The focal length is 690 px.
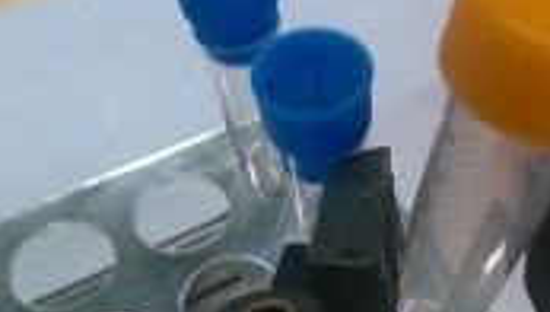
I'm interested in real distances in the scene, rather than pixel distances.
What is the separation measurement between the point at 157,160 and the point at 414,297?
0.08 metres

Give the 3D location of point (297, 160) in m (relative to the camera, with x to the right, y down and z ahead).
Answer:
(0.003, 0.001, 0.086)

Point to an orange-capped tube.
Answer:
[513,170]

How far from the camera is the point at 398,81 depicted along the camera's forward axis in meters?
0.27

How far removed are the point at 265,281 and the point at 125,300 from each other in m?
0.03

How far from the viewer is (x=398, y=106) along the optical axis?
261 millimetres

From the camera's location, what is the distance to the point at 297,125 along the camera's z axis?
0.08m

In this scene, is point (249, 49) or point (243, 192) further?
point (243, 192)

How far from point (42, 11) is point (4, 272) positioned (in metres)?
0.19

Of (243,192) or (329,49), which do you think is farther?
(243,192)

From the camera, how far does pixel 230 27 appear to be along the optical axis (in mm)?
110

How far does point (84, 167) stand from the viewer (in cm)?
24.6

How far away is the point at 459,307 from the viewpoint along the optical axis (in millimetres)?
85

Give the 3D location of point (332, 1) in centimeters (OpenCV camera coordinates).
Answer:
(2.6, -6.6, 30.3)

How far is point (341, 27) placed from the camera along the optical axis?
0.958 ft

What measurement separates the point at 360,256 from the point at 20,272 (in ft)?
0.27

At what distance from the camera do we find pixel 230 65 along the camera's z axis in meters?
0.12
